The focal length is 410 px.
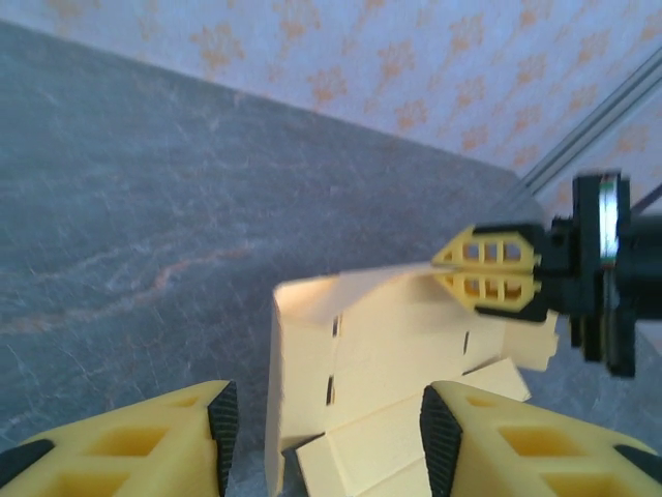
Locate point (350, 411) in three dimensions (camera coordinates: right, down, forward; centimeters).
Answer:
(1.5, 10.2, 25.5)

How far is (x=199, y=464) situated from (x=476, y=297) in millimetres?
197

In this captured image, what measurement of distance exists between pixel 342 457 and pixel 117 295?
0.553 feet

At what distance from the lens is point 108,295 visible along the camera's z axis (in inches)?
9.74

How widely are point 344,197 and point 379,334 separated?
0.216 m

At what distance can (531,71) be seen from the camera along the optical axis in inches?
23.47

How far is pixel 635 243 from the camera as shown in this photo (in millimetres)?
191

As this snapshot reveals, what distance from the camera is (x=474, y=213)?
568mm

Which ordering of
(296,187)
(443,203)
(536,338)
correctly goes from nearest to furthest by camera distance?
(536,338) < (296,187) < (443,203)

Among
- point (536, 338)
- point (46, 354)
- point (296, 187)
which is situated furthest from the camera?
point (296, 187)

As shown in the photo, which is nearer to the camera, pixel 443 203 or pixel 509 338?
pixel 509 338

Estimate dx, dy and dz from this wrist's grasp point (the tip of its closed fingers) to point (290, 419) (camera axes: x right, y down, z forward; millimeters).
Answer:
(-21, 58, 127)

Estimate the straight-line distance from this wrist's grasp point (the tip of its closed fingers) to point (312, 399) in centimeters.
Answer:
14.4

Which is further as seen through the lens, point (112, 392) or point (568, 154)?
point (568, 154)

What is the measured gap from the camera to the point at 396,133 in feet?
2.012

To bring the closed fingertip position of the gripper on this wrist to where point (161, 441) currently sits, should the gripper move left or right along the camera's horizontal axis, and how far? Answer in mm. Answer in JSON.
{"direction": "left", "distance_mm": 27}

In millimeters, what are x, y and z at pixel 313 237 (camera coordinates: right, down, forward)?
(-11, -11, 374)

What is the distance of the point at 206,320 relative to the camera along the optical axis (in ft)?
0.882

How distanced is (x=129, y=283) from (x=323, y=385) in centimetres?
13.9

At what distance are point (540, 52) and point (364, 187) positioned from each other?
348mm

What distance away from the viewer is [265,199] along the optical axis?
0.375m

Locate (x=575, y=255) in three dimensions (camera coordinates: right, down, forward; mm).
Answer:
(126, 3, 203)

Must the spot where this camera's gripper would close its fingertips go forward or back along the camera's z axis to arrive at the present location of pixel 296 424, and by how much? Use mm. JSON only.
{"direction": "forward", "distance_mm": 132}

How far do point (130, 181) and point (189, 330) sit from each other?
134 mm

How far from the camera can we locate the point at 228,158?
1.272 ft

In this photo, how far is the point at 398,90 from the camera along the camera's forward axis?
0.556 meters

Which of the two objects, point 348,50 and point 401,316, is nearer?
point 401,316
